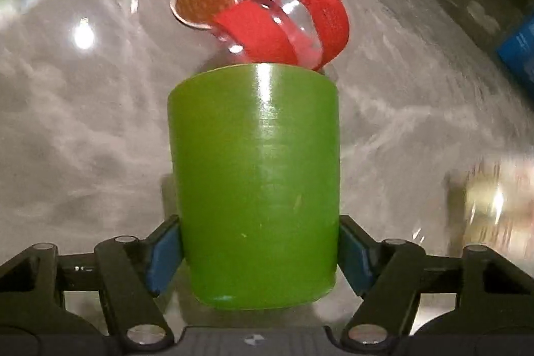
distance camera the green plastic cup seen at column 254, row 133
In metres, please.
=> 0.114 m.
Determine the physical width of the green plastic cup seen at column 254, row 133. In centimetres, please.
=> 5.5 cm.
